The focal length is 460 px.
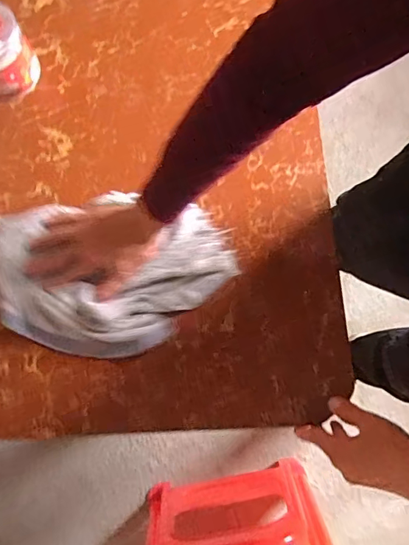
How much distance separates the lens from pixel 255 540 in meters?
0.67

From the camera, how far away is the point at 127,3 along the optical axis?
64.8cm

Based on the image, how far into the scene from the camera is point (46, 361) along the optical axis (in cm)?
53.3

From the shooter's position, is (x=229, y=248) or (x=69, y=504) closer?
(x=229, y=248)

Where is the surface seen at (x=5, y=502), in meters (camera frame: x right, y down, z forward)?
(-0.448, 0.516, 1.066)

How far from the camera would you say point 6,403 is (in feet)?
1.72

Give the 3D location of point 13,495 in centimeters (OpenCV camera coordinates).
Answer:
(-43.3, 50.3, 107.3)

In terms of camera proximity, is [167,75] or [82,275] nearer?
[82,275]

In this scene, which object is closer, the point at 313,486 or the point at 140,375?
the point at 140,375

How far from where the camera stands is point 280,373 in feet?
1.74

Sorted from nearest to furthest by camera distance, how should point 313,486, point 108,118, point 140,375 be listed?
point 140,375, point 108,118, point 313,486

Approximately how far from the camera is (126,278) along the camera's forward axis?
0.53 metres

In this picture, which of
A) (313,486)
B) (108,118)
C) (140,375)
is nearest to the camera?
(140,375)

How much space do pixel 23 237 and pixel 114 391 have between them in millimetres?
208

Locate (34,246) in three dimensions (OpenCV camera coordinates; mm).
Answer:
(-200, -31, 541)

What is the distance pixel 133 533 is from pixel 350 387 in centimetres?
76.7

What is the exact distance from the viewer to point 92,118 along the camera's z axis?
60.4 centimetres

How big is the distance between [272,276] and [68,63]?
0.41 meters

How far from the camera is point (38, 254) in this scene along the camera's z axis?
1.769 ft

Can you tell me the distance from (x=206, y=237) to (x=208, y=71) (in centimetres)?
24.5

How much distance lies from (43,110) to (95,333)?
12.48 inches

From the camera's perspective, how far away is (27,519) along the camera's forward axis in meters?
1.06

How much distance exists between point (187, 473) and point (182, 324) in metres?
0.69
